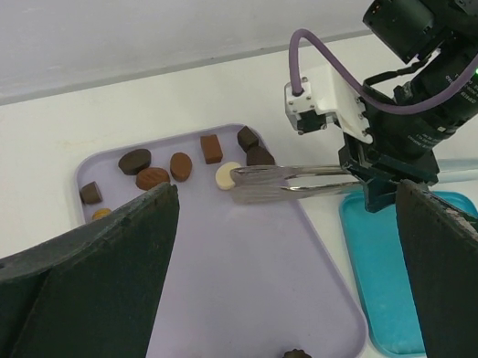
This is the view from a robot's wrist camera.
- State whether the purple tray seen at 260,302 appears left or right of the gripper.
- Left
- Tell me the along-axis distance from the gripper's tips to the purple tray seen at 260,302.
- 40 millimetres
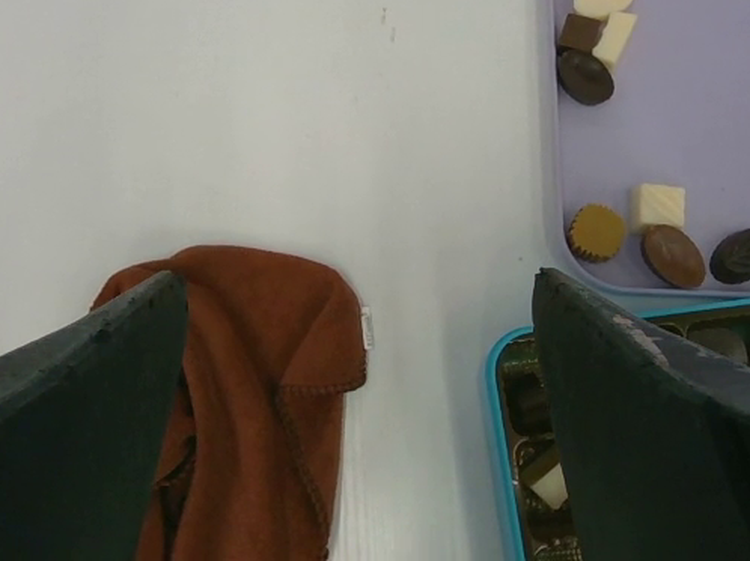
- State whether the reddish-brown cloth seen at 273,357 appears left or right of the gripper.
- Left
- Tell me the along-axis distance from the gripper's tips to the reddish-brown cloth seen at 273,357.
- 79 millimetres
